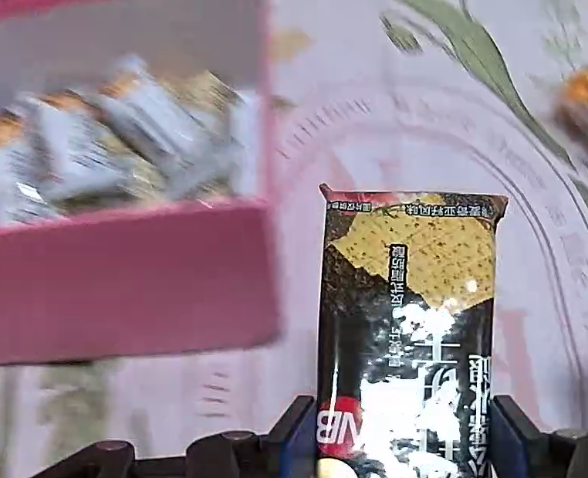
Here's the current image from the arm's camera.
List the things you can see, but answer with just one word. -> Snacks
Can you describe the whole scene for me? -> I see a black snack packet with a picture of crackers on it, at the end of my gripper. To the left is a pink box holding several small wrapped items, slightly blurred. Everything is over a pale pink surface printed with leaves and lettering.
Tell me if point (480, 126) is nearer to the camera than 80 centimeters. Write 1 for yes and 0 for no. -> 1
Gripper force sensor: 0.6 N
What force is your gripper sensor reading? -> My gripper force sensor reads 0.6 N.
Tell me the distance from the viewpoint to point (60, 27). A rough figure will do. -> 35 centimeters.
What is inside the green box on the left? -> The box on the left is pink, not green, and it holds several small wrapped items.
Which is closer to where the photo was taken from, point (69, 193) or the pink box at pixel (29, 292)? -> The pink box at pixel (29, 292).
